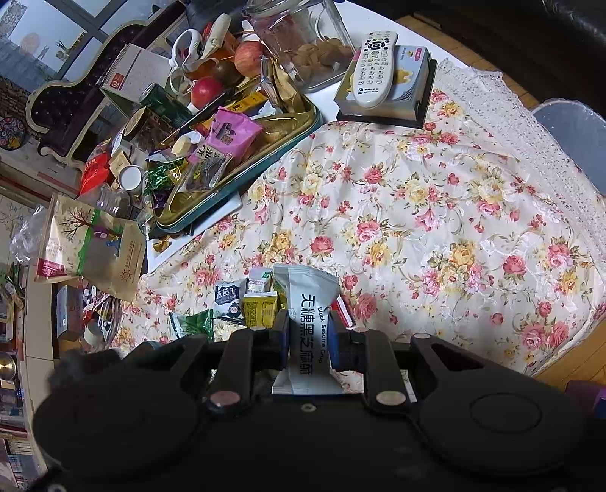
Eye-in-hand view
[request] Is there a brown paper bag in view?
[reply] Yes.
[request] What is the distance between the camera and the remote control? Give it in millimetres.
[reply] 296 mm from the camera.
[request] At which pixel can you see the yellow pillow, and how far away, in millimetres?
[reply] I can't find the yellow pillow in this picture.
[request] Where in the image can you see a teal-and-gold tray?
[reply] <242, 178>
